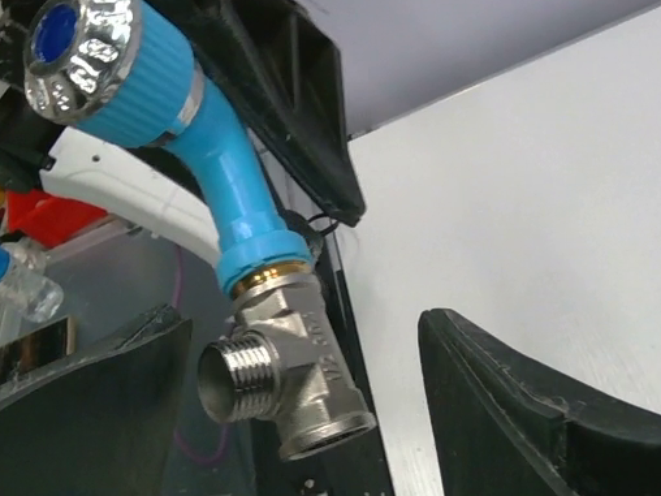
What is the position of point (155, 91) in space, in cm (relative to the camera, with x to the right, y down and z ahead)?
(-4.4, -3.9, 14.0)

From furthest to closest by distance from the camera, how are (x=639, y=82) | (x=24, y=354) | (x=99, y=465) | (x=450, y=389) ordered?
1. (x=24, y=354)
2. (x=639, y=82)
3. (x=450, y=389)
4. (x=99, y=465)

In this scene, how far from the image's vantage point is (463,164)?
0.670m

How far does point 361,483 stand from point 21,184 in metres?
0.405

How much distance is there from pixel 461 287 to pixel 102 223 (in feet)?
1.939

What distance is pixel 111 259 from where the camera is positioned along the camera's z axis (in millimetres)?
835

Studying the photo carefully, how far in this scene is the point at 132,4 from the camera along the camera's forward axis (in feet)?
0.440

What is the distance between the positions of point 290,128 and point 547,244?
461mm

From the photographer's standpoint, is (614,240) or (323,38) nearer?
(323,38)

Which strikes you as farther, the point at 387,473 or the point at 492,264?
the point at 492,264

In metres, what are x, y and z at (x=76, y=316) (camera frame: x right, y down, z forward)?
(-0.366, 0.099, 0.793)

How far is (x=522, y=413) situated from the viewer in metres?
0.082

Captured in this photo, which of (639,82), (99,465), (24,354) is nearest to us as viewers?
(99,465)

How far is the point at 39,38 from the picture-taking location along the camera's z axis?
0.462 feet

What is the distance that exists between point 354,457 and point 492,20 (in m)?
0.558

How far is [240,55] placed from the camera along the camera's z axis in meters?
0.171

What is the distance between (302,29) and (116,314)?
0.645m

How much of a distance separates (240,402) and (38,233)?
87.3cm

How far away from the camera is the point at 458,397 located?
0.115 m

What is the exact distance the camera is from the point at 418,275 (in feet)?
2.005

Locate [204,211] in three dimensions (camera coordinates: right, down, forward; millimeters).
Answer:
(-115, -33, 509)

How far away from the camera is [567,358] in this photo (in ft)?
1.653

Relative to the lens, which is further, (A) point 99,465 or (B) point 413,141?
(B) point 413,141
